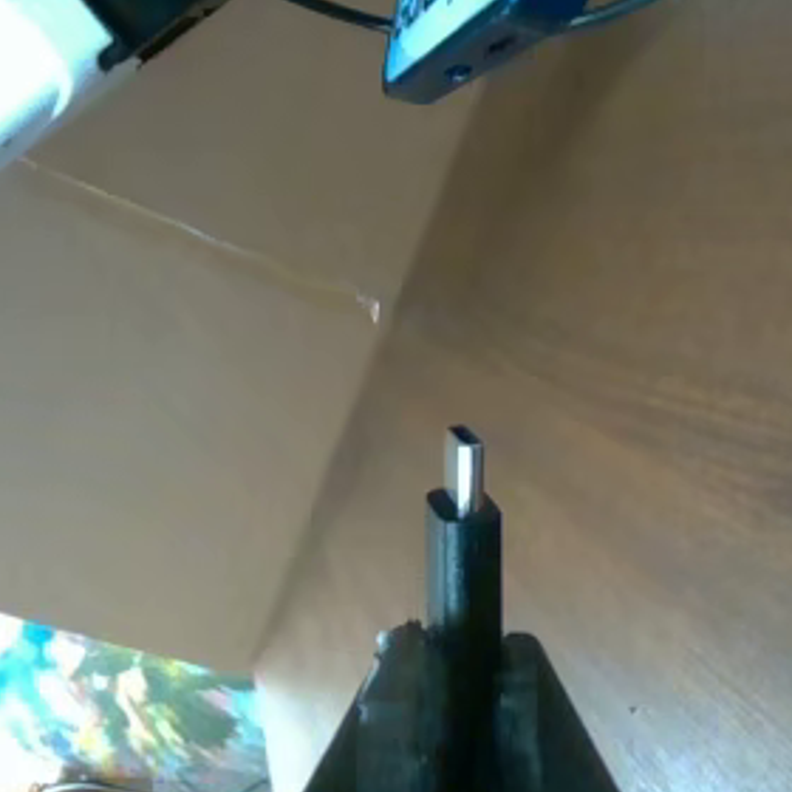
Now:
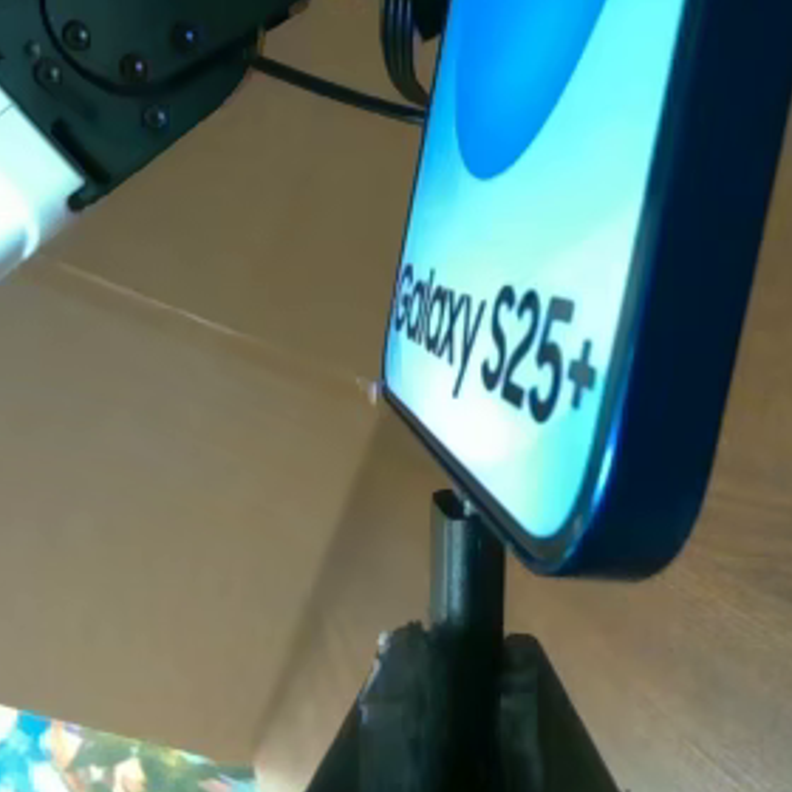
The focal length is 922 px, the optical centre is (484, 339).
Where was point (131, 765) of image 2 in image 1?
[133, 674]
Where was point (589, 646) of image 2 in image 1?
[595, 565]
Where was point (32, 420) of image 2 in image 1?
[29, 333]
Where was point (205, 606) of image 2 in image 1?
[205, 522]
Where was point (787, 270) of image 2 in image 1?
out of view
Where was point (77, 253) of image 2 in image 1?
[73, 162]
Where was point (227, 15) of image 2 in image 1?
moved
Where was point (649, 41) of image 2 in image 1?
out of view
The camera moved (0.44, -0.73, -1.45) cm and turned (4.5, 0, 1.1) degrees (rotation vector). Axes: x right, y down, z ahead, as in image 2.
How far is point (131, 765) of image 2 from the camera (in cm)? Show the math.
Same point in image 1: (133, 674)
Lens distortion: small
Corrected for the turn = (133, 674) rotated by (-4.5, 0, -1.1) degrees = (129, 766)
Disparity in x = 129 - 131 = -2 px, too small to triangulate
Depth by eye: about 183.4 cm
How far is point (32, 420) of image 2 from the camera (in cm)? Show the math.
Same point in image 1: (29, 333)
Lens distortion: small
Corrected for the turn = (29, 333) rotated by (-4.5, 0, -1.1) degrees = (28, 414)
Disparity in y = 414 - 420 = -6 px, too small to triangulate
Depth by eye: about 86.4 cm
